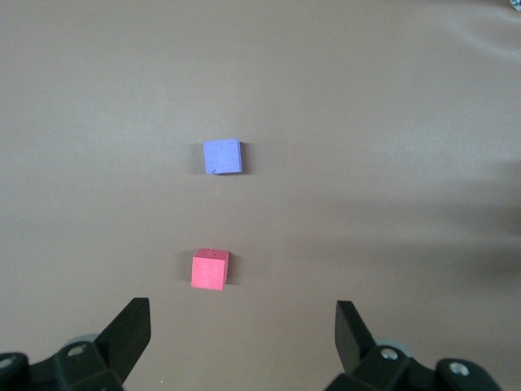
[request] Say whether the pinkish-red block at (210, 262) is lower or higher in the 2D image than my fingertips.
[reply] In the 2D image, the pinkish-red block at (210, 262) appears higher than the fingertips.
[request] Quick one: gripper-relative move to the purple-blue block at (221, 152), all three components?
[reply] Approximately 6.4 cm left, 10.9 cm up and 41.3 cm forward.
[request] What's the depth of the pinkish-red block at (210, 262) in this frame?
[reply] Roughly 58.7 cm from the viewpoint.
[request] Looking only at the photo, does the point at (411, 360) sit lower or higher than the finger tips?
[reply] In the photo, the point at (411, 360) appears lower than the finger tips.
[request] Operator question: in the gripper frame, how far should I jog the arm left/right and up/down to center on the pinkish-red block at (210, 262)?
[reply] Aligning the claw with the pinkish-red block at (210, 262) in gripper coordinates takes 8.8 cm left and 9.3 cm down.
